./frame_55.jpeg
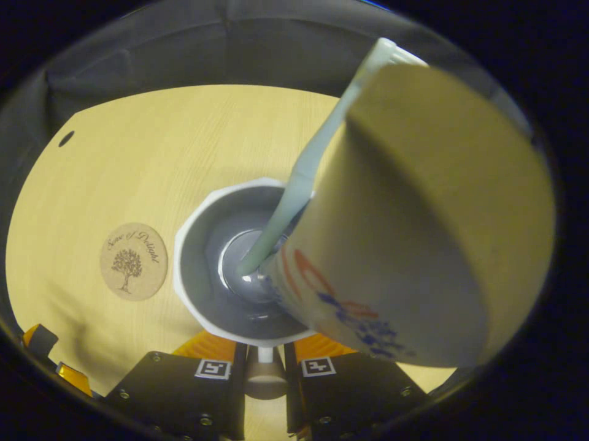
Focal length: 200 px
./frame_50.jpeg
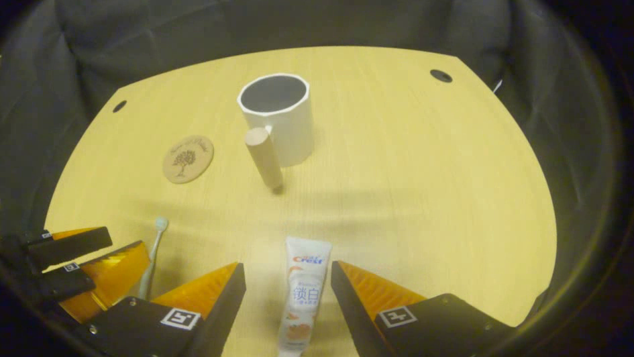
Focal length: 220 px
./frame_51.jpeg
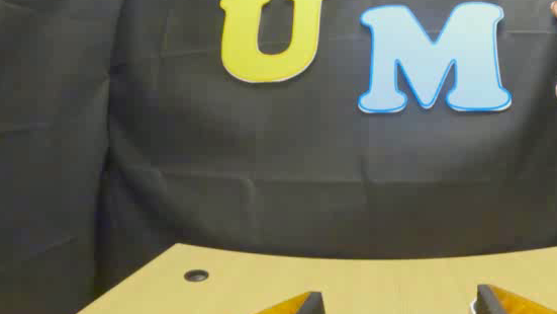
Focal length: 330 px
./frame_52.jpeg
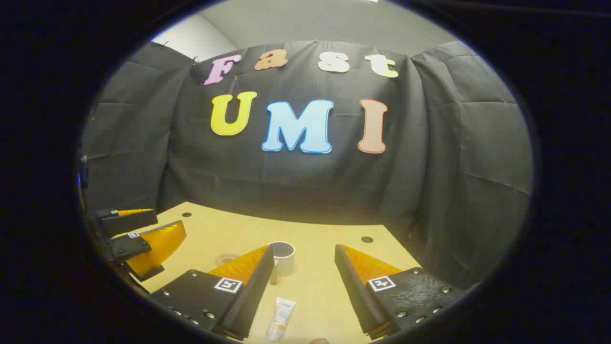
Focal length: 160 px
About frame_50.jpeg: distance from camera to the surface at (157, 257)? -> 8.2 inches
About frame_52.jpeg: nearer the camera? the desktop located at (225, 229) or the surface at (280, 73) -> The desktop located at (225, 229)
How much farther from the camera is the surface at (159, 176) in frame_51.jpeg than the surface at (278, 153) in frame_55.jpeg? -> 22.8 inches
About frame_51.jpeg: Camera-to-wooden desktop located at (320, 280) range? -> 19.3 inches
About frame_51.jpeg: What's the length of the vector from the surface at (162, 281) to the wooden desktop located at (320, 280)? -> 10.7 inches
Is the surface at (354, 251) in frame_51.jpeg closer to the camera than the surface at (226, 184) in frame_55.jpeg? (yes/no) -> No
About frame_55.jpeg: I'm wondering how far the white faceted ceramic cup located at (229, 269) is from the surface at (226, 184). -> 4.6 inches
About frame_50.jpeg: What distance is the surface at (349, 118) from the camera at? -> 12.6 inches
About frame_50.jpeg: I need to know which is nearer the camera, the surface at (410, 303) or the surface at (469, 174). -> The surface at (410, 303)
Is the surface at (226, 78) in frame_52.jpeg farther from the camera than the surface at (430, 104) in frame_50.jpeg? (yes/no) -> Yes
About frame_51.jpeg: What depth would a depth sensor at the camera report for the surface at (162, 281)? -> 19.3 inches
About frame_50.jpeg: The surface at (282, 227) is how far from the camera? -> 9.3 inches
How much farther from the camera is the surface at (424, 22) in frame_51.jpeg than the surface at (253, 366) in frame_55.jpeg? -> 19.9 inches
